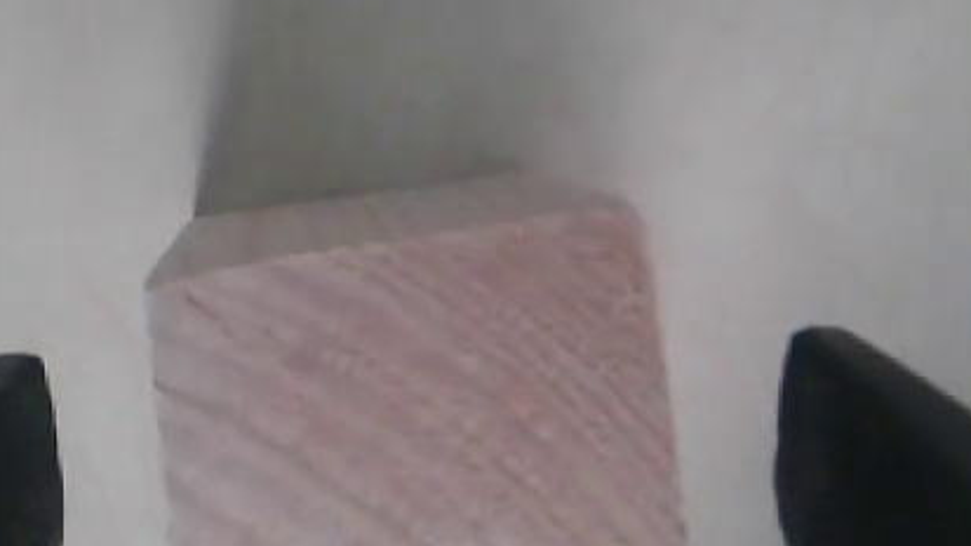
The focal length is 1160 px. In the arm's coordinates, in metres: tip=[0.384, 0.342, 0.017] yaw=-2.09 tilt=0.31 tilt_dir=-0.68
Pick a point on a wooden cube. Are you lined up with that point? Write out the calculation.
Wooden cube: at (414, 415)
Where the gripper would land: (414, 432)
Error right in the image: about -0.001 m
Error up in the image: about 0.006 m
Image right, in the arm's axes = (cos(yaw), sin(yaw)) = (cos(-2.09), sin(-2.09)) = (-0.496, -0.868)
Image up, in the arm's axes = (-sin(yaw), cos(yaw)) = (0.868, -0.496)
Move = error right * image right + error up * image up = -0.001 * (-0.496, -0.868) + 0.006 * (0.868, -0.496) = (0.006, -0.002) m
Goal = tip + move = (0.384, 0.342) + (0.006, -0.002) = (0.390, 0.340) m
Distance to move = sqrt(0.006^2 + (-0.002)^2) = 0.006 m
Lined up (within 0.02 m)? 0.006 < 0.02, so yes
